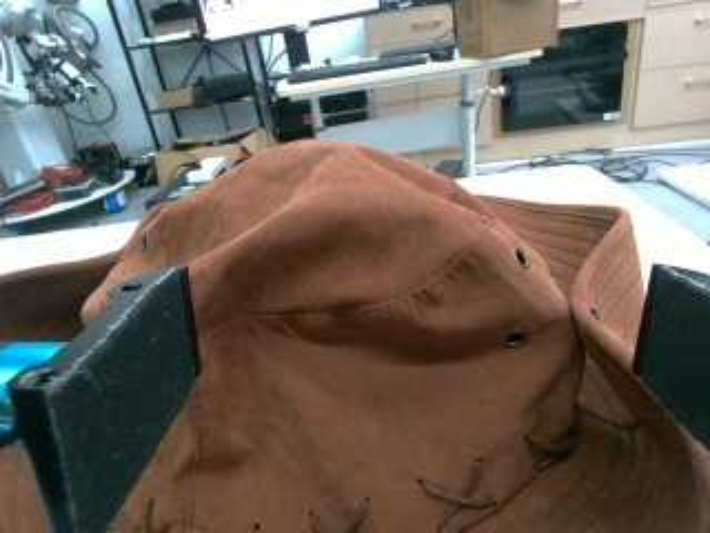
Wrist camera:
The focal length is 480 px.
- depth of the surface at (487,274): 6.2 inches
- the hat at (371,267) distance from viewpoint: 6.2 inches
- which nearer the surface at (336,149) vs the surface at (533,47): The surface at (336,149)
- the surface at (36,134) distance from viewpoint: 110.9 inches
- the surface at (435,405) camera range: 6.5 inches
